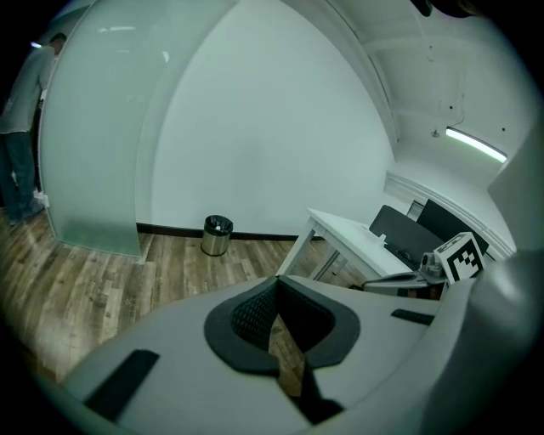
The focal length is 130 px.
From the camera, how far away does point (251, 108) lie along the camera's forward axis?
2.679ft

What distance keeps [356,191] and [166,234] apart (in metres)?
2.830

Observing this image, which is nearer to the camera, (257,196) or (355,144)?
(257,196)

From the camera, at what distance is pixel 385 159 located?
7.218 feet

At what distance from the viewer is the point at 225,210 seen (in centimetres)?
117.0

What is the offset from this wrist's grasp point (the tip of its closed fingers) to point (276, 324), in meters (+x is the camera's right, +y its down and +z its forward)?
(0.009, 0.700, 0.628)

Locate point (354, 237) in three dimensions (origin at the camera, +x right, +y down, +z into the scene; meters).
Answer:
(0.377, 0.102, 0.547)

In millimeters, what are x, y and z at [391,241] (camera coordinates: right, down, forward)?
(822, 181, 708)

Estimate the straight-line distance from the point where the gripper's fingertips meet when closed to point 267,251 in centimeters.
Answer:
139.8

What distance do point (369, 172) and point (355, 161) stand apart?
647 millimetres

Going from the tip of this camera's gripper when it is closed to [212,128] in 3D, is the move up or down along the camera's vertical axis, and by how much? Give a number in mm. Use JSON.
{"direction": "up", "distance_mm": 693}

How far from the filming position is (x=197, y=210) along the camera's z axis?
103.7 cm

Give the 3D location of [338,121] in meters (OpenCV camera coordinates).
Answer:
(0.760, -1.125, 1.217)

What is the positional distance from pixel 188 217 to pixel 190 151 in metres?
0.559

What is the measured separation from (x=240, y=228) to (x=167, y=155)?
0.953 meters

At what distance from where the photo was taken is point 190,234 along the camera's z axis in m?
1.095

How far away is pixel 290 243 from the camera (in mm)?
1810

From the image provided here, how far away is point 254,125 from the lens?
2.958ft

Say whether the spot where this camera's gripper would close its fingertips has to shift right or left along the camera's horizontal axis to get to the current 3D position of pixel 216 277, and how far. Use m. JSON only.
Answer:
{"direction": "left", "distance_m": 0.455}

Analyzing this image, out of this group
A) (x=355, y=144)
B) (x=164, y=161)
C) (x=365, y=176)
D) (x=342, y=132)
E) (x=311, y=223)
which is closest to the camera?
(x=311, y=223)

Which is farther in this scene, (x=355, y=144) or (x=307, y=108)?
(x=355, y=144)

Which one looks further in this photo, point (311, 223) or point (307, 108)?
point (307, 108)

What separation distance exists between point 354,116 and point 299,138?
100.0 centimetres

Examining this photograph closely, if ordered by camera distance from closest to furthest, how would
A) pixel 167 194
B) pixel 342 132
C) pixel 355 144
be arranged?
pixel 167 194 < pixel 342 132 < pixel 355 144

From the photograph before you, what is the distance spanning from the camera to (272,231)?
5.287 ft

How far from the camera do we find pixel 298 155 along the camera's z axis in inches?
48.37

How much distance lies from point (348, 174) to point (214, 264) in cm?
211.0
